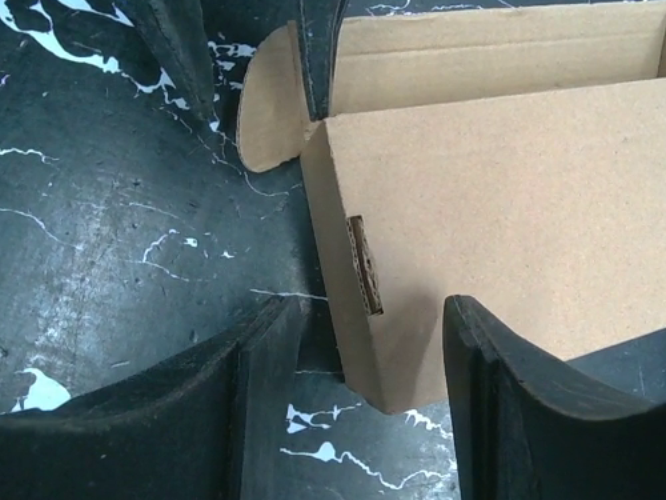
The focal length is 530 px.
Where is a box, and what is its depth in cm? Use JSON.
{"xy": [517, 158], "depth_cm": 17.5}
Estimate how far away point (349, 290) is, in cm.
16.7
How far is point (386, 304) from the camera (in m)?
0.156
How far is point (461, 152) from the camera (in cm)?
16.9
